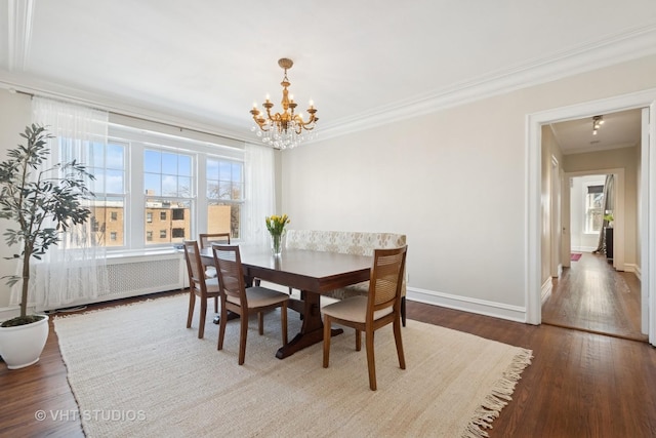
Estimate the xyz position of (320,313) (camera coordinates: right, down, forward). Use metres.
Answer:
(-0.07, 0.85, 2.71)

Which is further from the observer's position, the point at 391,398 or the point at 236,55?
the point at 236,55

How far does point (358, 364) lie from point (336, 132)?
3.71 metres

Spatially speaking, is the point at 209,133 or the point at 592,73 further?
the point at 209,133

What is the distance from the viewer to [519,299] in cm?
319

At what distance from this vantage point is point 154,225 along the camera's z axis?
4.46 meters

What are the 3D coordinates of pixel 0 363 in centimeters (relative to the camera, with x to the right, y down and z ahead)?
(-248, 110, 228)

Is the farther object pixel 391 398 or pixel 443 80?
pixel 443 80

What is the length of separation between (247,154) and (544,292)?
512 centimetres

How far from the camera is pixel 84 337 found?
2.74 metres

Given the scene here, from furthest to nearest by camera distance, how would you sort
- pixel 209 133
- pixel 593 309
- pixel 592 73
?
pixel 209 133 → pixel 593 309 → pixel 592 73

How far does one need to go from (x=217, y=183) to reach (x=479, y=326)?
4.39m

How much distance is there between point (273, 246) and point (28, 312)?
2.85m

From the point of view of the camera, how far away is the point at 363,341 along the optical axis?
2691 millimetres

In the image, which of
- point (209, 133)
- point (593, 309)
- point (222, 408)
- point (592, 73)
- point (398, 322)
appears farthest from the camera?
point (209, 133)

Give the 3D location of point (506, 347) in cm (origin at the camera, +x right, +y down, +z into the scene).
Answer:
(152, 109, 255)

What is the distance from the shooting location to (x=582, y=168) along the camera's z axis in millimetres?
6168

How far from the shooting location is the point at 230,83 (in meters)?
3.42

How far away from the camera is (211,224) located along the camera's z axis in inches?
200

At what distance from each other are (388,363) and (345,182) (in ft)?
10.3

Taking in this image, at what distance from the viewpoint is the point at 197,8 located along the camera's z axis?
7.16 ft

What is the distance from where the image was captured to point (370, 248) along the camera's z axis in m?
3.37

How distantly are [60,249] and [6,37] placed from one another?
2.11 m
